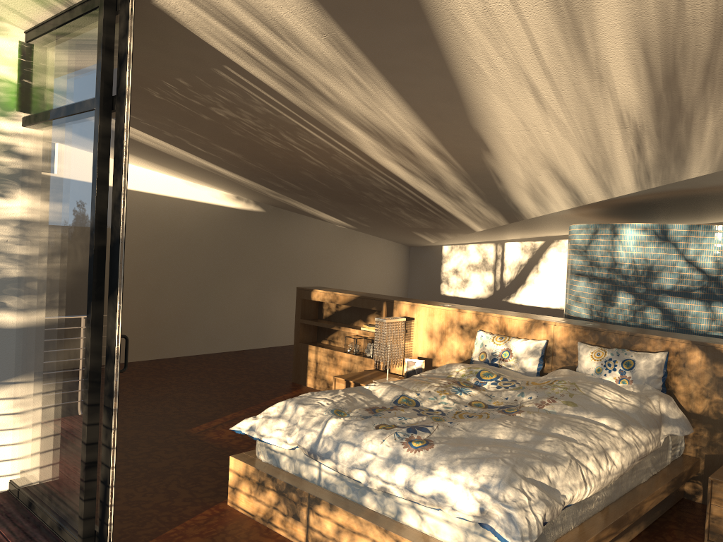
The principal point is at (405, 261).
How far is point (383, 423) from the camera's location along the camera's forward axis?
3035 mm

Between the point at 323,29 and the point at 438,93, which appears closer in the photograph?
the point at 323,29

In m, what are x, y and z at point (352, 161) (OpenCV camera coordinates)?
(-0.43, -0.81, 5.09)

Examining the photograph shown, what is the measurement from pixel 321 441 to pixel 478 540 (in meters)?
0.91

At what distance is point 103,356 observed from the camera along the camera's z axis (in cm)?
278

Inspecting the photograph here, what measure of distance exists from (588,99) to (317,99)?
1.56m

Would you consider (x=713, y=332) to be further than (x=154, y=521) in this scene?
Yes

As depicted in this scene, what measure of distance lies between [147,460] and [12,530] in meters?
1.04

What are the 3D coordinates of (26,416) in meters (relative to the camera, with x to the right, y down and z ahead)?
(-1.97, 0.81, 3.25)

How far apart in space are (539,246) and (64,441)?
22.5 feet

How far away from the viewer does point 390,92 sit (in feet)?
11.1

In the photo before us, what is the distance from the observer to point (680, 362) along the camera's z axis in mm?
3862

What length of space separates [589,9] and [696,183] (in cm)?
248

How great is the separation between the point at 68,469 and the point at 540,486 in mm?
2133

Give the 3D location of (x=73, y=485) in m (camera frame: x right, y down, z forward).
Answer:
(-1.51, 1.02, 2.84)

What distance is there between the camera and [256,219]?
8.02m

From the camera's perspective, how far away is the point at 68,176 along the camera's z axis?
293cm

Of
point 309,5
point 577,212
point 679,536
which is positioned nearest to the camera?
point 309,5

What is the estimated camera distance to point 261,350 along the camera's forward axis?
8.04 meters

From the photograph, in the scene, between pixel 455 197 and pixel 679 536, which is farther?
pixel 455 197

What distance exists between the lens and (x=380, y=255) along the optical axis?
980 centimetres

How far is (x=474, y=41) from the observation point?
2.64 m

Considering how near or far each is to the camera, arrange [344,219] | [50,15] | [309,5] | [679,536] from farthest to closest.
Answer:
1. [344,219]
2. [679,536]
3. [50,15]
4. [309,5]
